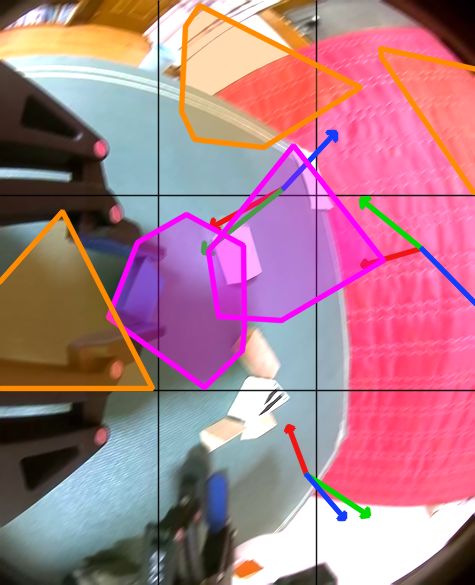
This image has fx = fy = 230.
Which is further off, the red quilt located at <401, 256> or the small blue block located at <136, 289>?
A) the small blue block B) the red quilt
B) the red quilt
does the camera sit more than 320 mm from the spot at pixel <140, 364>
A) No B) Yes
A) No
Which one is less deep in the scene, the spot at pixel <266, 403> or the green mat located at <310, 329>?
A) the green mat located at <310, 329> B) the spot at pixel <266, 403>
B) the spot at pixel <266, 403>
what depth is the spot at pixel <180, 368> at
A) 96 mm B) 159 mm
B) 159 mm
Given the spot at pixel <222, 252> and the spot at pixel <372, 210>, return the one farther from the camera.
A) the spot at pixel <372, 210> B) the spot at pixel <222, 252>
A) the spot at pixel <372, 210>
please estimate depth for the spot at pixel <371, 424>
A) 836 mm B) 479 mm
B) 479 mm
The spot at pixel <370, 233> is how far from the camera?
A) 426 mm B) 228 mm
A) 426 mm
